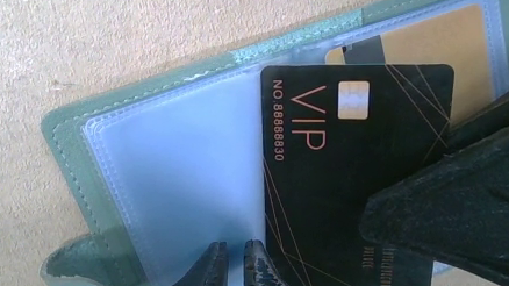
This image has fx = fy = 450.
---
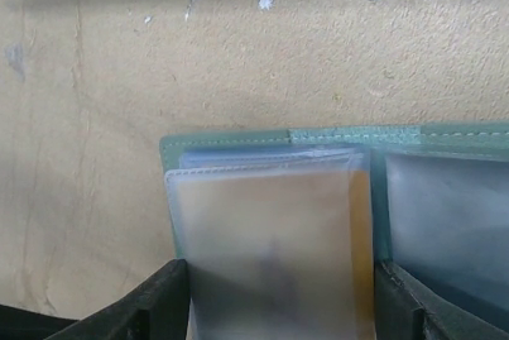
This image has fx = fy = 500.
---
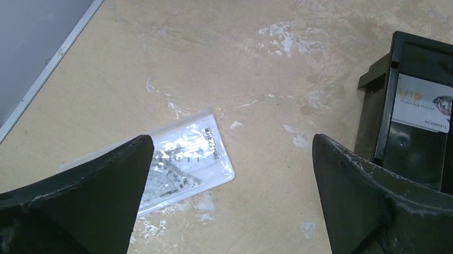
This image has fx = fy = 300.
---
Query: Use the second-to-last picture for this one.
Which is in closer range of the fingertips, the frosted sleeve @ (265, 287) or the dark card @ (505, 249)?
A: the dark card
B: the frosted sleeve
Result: B: the frosted sleeve
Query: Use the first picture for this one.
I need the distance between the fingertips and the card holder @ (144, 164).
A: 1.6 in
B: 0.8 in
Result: A: 1.6 in
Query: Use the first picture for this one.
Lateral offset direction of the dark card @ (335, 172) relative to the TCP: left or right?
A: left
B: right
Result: B: right
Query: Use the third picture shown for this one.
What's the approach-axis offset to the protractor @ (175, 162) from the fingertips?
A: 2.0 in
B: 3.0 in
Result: B: 3.0 in
